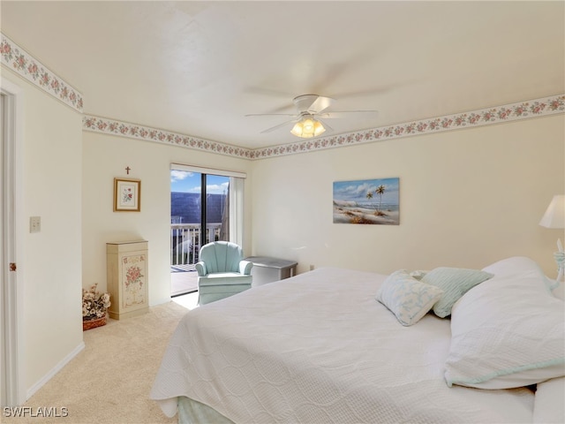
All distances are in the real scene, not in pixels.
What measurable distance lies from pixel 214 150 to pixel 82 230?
219 cm

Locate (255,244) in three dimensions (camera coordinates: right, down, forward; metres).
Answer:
(-0.49, 0.59, 5.36)

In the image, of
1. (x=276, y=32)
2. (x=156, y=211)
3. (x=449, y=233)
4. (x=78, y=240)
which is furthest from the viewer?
(x=156, y=211)

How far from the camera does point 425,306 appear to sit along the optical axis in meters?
1.74

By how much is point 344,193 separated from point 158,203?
2.65m

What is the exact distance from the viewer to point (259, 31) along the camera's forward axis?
70.4 inches

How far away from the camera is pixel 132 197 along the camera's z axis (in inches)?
150

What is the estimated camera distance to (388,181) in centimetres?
382

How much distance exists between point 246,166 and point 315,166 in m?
1.41

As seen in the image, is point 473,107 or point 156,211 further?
point 156,211

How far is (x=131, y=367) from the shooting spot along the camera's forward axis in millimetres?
2453

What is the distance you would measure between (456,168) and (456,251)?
959 mm

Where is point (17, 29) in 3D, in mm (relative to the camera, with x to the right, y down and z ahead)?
(-1658, -1140, 1822)

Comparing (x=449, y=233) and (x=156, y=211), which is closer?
(x=449, y=233)

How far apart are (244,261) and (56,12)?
3.21m

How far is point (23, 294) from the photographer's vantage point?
2031mm

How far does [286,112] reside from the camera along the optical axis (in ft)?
10.6

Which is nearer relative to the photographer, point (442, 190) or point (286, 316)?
point (286, 316)

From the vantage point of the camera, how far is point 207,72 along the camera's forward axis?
2.33 meters

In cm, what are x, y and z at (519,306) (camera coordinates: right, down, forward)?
(96, 38, 118)

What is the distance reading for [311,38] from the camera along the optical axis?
1863 millimetres

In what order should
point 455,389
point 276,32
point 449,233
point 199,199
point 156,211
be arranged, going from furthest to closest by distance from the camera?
1. point 199,199
2. point 156,211
3. point 449,233
4. point 276,32
5. point 455,389

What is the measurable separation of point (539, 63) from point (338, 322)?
2467 millimetres
